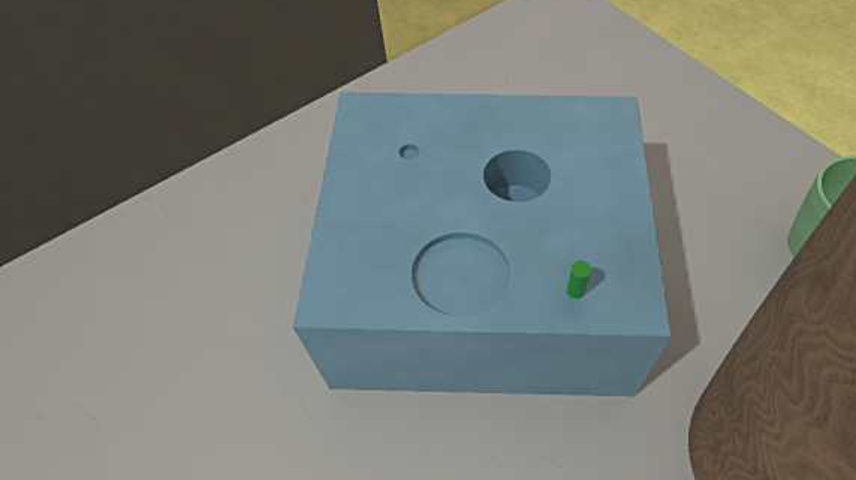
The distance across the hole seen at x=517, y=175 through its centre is 32 mm.
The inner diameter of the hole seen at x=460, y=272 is 43 mm.
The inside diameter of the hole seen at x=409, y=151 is 10 mm.
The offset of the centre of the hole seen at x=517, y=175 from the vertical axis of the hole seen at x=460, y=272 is 60 mm.
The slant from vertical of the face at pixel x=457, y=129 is 90 deg.
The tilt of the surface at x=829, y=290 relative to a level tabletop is 89 deg.
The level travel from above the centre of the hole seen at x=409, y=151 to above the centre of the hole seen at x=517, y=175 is 54 mm.
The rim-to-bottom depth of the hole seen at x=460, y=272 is 4 mm.
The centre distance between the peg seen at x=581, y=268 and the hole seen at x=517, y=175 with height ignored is 68 mm.
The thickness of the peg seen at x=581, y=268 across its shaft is 8 mm.
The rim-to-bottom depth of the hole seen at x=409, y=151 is 4 mm.
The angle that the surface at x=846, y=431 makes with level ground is 88 deg.
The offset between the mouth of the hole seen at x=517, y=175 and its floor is 26 mm.
